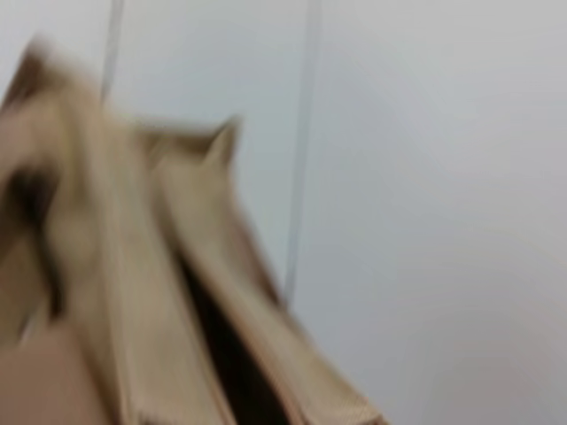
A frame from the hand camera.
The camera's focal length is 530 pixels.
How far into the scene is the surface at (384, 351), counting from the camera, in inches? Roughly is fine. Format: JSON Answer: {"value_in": 23}
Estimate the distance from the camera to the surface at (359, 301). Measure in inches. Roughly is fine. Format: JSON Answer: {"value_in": 23}
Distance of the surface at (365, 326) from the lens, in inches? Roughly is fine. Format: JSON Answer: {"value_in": 23}
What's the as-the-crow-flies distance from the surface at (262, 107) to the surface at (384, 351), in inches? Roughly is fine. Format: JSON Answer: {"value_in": 12}
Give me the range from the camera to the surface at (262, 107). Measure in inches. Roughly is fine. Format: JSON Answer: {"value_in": 25}
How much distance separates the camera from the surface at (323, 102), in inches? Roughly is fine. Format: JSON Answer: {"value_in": 24}
